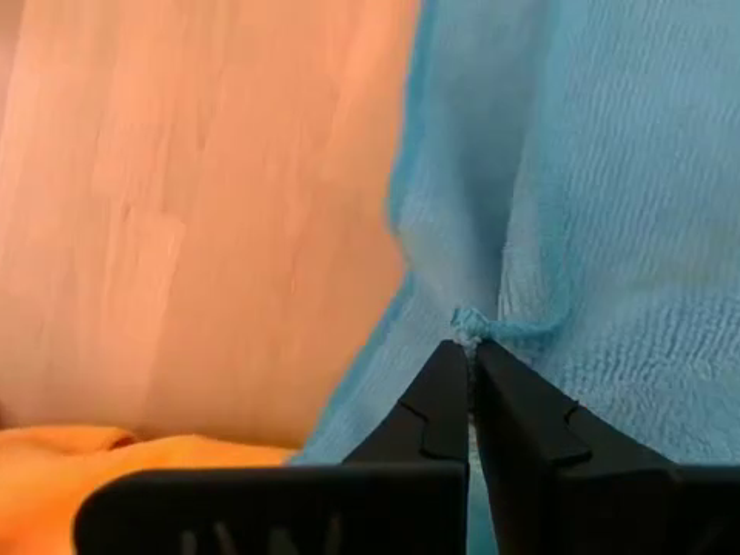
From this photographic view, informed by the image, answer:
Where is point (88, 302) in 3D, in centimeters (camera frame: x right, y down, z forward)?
(-11.0, 1.0, 20.7)

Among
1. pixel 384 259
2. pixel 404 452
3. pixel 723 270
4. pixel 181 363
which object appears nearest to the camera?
pixel 404 452

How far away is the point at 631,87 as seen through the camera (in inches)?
5.42

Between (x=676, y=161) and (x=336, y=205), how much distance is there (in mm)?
106

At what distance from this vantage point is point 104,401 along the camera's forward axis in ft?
0.677

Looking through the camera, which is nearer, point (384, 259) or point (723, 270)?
point (723, 270)

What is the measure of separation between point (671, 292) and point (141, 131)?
0.626 ft

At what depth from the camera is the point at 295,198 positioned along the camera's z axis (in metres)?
0.178

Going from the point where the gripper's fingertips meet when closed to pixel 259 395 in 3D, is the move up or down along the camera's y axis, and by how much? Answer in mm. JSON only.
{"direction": "down", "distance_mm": 23}

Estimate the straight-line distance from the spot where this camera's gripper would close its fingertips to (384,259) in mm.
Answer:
69

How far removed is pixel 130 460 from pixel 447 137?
15.2 centimetres

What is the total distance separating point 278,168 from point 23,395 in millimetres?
145

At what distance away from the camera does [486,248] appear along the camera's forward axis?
15.0 cm

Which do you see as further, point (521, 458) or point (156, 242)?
point (156, 242)

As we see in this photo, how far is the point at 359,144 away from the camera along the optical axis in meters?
0.170

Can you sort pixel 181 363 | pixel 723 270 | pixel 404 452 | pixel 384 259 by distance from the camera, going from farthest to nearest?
pixel 181 363, pixel 384 259, pixel 723 270, pixel 404 452

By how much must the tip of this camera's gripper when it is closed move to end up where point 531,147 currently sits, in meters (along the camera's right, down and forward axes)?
(0.027, -0.059, 0.038)

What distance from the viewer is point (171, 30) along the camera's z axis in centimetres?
19.0

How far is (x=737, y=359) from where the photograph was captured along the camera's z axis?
0.126 m

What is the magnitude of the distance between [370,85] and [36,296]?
0.160 metres

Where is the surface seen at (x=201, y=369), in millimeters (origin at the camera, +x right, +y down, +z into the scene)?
(-62, 34, 192)

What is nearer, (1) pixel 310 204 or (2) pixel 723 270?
(2) pixel 723 270

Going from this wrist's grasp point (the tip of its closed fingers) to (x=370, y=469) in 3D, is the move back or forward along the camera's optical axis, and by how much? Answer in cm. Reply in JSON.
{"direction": "back", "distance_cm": 7.2}

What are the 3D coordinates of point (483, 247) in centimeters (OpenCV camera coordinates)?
(3.5, -0.9, 15.0)

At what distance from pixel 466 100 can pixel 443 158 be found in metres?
0.019

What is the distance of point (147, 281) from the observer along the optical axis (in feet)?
0.649

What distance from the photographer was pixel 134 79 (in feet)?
0.642
